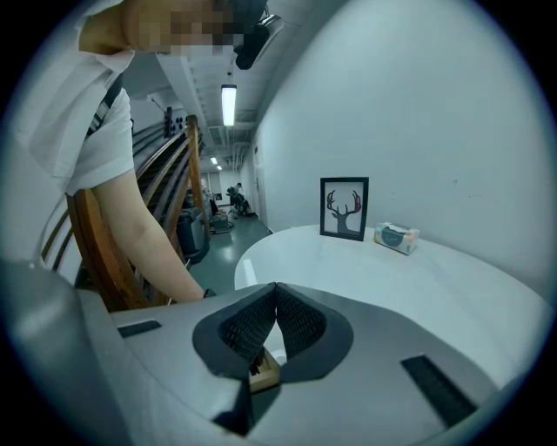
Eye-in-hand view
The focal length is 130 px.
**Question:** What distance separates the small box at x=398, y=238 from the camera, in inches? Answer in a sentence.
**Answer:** I'd estimate 11.4 inches.

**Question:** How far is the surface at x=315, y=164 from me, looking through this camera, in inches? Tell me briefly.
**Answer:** 37.1 inches or so.

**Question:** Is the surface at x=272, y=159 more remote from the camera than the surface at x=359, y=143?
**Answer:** yep

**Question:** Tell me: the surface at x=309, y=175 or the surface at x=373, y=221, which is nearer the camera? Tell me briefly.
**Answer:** The surface at x=373, y=221.

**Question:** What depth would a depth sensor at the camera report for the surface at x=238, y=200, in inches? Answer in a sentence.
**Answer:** The depth is 157.1 inches.

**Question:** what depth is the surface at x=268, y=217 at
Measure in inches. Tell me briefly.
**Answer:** Somewhere near 101.2 inches.

